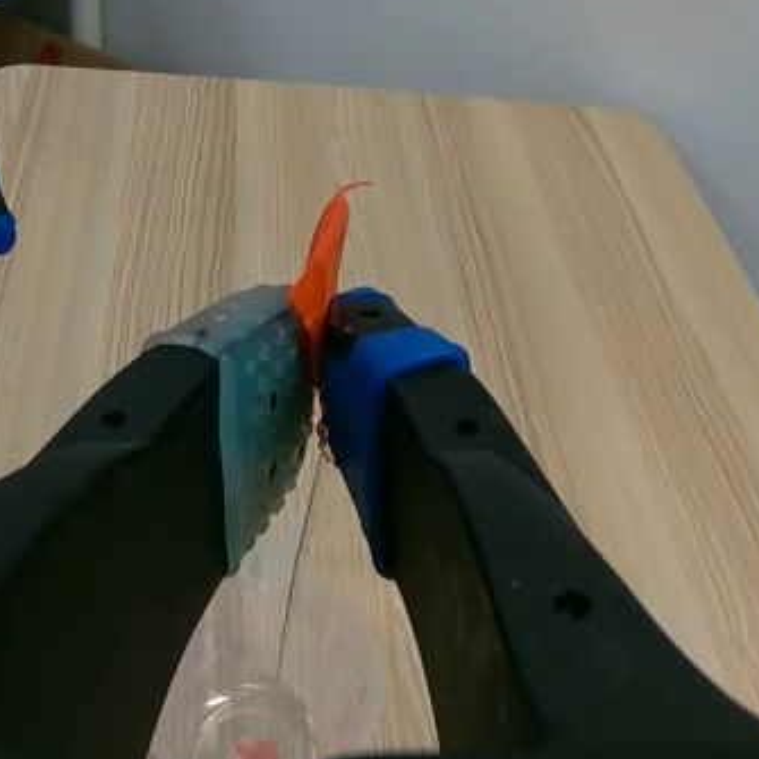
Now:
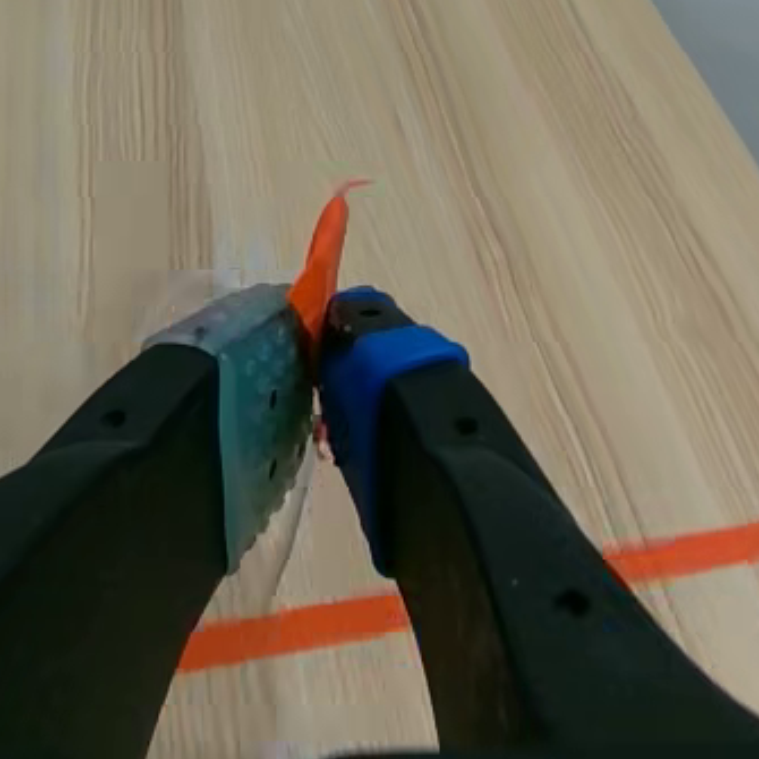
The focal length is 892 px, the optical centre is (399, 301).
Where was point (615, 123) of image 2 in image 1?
[690, 382]
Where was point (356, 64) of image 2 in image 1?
[414, 291]
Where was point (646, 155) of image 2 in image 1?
[724, 423]
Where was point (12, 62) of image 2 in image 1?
[49, 255]
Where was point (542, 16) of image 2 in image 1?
[614, 253]
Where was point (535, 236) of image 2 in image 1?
[600, 515]
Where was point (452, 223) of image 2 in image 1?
hidden
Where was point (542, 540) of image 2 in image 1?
on the gripper
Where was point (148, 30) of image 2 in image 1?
[197, 233]
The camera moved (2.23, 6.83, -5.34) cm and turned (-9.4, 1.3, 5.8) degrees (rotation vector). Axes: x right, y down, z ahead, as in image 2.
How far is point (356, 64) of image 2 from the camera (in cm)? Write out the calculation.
Same point in image 1: (414, 291)
Lens distortion: small
Corrected for the turn = (414, 291) rotated by (9.4, -1.3, -5.8) degrees = (385, 143)
Parallax in y = 143 - 64 = 79 px
Pixels from centre = 143 - 301 = -158 px
Depth = (focal length * move down - pixels from centre * move ahead) / parallax = (892 * 6.83 - (-158) * (-5.34)) / 79 = (6092.36 - 843.72) / 79 = 5248.64 / 79 = 66.4 cm
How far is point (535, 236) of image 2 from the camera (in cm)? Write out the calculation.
Same point in image 1: (600, 515)
Lens distortion: small
Corrected for the turn = (600, 515) rotated by (9.4, -1.3, -5.8) degrees = (587, 345)
Parallax in y = 345 - 236 = 109 px
Pixels from centre = 345 - 301 = 44 px
Depth = (focal length * move down - pixels from centre * move ahead) / parallax = (892 * 6.83 - 44 * (-5.34)) / 109 = (6092.36 - (-234.96)) / 109 = 6327.32 / 109 = 58.0 cm
